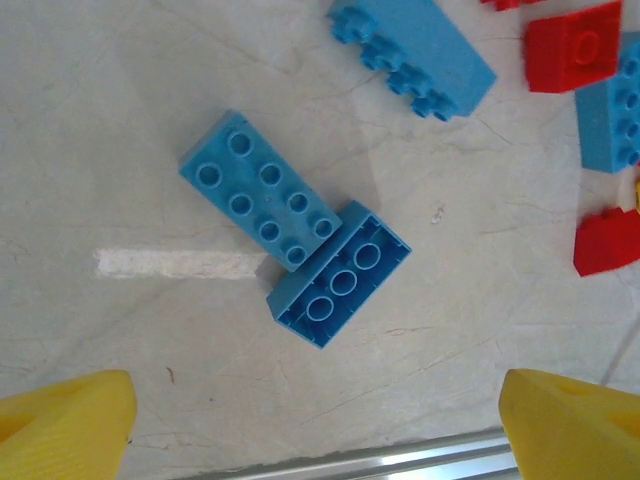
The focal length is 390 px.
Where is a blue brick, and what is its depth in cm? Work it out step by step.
Pixel: (234, 167)
Endpoints: (203, 137), (316, 249)
Size in pixels = √((316 − 203)² + (249 − 137)²) = 159 px
Real size ≈ 6.4 cm
Distance = focal length × real size / size in pixels = 390 × 6.4 / 159 = 15.7 cm
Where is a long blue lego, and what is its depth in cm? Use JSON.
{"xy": [407, 39], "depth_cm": 13.7}
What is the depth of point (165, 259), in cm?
17.1
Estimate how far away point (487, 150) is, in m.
0.202
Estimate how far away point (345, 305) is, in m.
0.185
